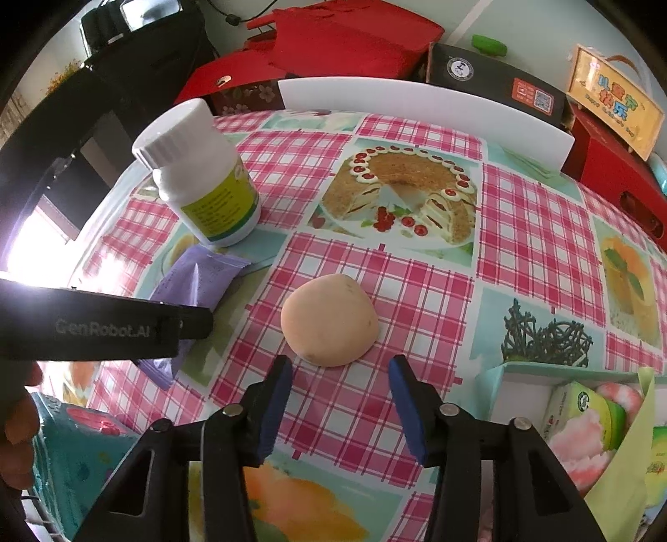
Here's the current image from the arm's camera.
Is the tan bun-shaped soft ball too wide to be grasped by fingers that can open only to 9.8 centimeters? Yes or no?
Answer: no
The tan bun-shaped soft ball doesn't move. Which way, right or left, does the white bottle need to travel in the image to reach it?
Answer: right
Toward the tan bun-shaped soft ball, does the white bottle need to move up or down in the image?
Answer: down
